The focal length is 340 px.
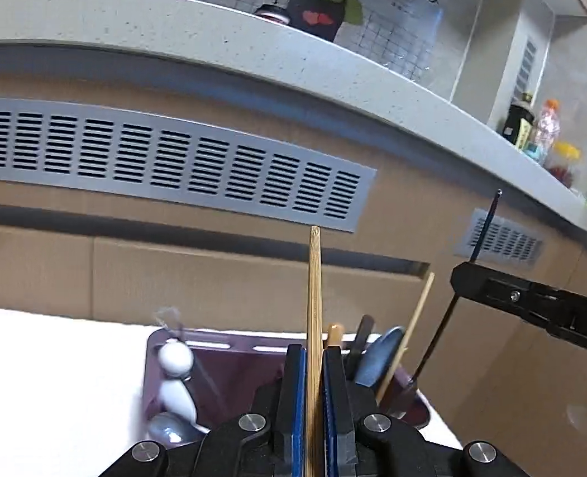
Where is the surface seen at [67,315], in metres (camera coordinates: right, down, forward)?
(-0.260, 0.083, 0.326)

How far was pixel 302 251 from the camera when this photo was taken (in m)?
0.41

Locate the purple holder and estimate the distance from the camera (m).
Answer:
[247, 371], 0.228 m

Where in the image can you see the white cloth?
(3, 415)

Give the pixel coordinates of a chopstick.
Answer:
(312, 333)

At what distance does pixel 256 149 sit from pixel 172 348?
0.683ft

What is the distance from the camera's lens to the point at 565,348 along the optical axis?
0.56 metres

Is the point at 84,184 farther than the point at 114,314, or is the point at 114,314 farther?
the point at 114,314

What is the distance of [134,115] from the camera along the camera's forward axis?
0.904 ft

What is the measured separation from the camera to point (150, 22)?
0.23 m

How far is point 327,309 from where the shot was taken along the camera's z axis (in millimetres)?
446

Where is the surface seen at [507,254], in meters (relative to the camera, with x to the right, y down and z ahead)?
(0.394, 0.024, 0.547)

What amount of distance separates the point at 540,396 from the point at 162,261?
0.83 meters

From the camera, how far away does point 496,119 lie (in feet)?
2.88

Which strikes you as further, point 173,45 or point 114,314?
point 114,314

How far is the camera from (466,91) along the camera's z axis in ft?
3.13

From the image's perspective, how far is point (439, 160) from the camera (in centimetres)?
40.8

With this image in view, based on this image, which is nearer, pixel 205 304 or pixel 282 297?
pixel 205 304

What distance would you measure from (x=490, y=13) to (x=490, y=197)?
2.907ft

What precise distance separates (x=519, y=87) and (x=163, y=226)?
43.49 inches
